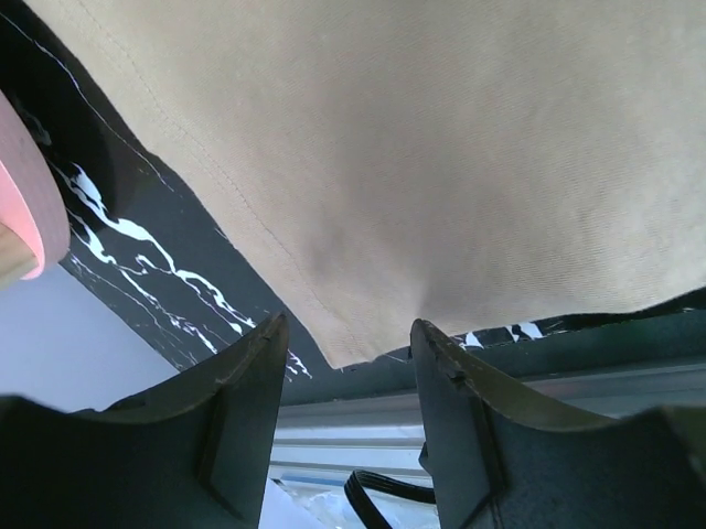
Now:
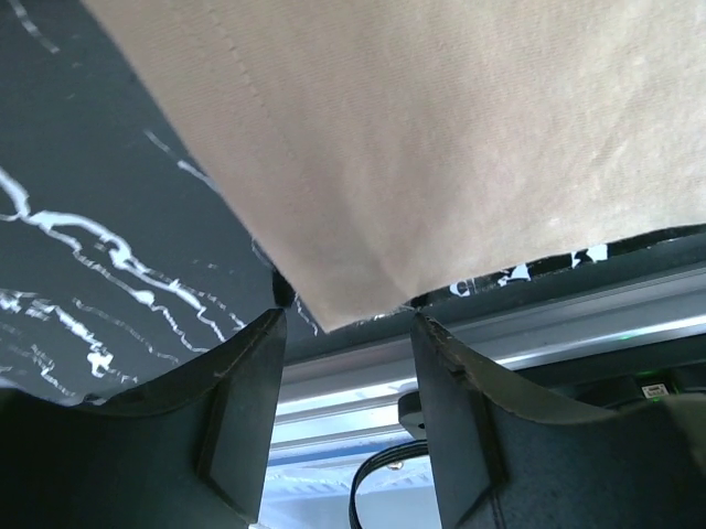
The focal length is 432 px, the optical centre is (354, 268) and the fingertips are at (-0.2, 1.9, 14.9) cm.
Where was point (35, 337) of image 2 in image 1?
[189, 346]
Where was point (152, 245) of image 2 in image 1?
[234, 295]
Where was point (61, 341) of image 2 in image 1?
[201, 350]
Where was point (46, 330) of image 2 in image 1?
[194, 342]
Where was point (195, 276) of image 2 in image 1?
[258, 316]
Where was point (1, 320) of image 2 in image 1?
[173, 332]
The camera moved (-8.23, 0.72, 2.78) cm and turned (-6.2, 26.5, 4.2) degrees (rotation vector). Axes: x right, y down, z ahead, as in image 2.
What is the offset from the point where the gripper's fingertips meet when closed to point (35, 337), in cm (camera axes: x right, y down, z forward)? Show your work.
Same point in image 1: (189, 346)
Lens distortion: small
With the camera's turn undone = (189, 346) rotated by (6.2, -26.5, -4.2) degrees = (-100, 342)
Shift in x = -100 - 35 = -135 px
Pixels from centre = -100 - 354 = -454 px
Depth = (focal length * move right - pixels from centre * move ahead) / shift = (432 * (-8.23) - (-454) * 2.78) / (-135) = (-3555.36 - (-1262.12)) / (-135) = -2293.24 / (-135) = 17.0 cm
Right of the camera ≈ -12.7 cm
Down from the camera ≈ 2.8 cm
Offset = (right, down, depth) - fingertips = (-12.7, 2.8, 17.0) - (-0.2, 1.9, 14.9) = (-12.5, 0.9, 2.1) cm
Would the fingertips close on that exact spot? no
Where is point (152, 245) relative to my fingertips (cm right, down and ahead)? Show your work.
Same point in image 1: (234, 295)
Lens distortion: small
With the camera's turn undone = (234, 295) rotated by (6.2, -26.5, -4.2) degrees = (-33, 269)
Shift in x = -33 - 152 = -185 px
Pixels from centre = -33 - 354 = -387 px
Depth = (focal length * move right - pixels from centre * move ahead) / shift = (432 * (-8.23) - (-387) * 2.78) / (-185) = (-3555.36 - (-1075.86)) / (-185) = -2479.5 / (-185) = 13.4 cm
Right of the camera = (x - centre x) * depth / focal length = (152 - 354) * 13.4 / 432 = -6.3 cm
Down from the camera = (y - centre y) * depth / focal length = (245 - 268) * 13.4 / 432 = -0.7 cm
Offset = (right, down, depth) - fingertips = (-6.3, -0.7, 13.4) - (-0.2, 1.9, 14.9) = (-6.1, -2.6, -1.5) cm
Would the fingertips close on that exact spot? no
